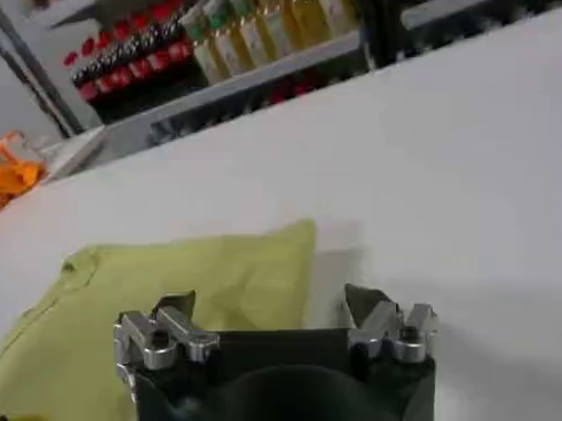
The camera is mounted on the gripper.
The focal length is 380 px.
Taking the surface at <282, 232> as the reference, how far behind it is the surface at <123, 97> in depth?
Approx. 0.879 m.
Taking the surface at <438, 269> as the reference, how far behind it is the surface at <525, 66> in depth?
Approx. 0.143 m.
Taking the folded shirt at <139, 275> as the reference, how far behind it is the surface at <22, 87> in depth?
Approx. 1.621 m.
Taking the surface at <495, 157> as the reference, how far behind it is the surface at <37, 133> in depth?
Approx. 1.829 m.
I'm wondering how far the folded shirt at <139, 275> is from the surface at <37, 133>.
Approx. 2.253 m.
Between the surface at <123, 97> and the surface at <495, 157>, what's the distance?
Approx. 1.159 m.
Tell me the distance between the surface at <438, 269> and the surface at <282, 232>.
Approx. 0.122 m.
